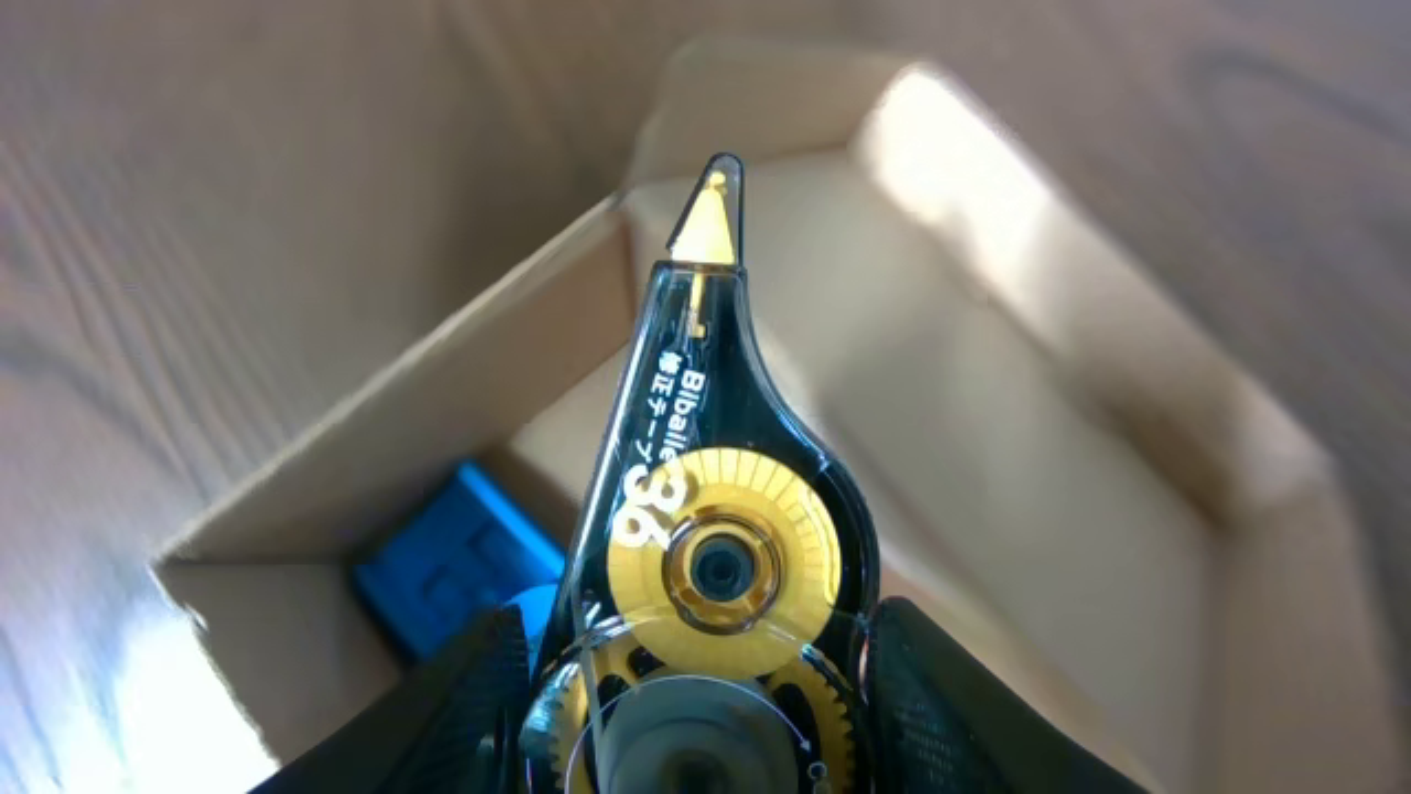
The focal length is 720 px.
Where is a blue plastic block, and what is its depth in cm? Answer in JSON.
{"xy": [472, 552], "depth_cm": 23.6}
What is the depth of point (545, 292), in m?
0.180
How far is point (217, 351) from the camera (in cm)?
26.6
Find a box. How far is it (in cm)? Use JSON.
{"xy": [1149, 607], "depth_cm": 25.0}
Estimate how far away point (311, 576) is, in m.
0.215
